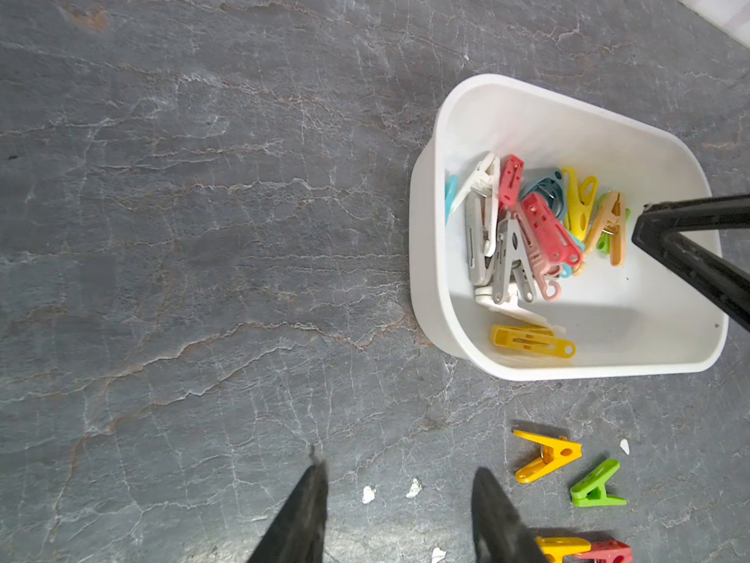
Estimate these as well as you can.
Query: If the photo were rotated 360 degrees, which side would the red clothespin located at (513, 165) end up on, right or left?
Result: Right.
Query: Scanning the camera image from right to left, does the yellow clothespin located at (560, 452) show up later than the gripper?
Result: No.
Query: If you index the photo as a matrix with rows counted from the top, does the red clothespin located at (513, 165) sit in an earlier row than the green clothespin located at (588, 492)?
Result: Yes.
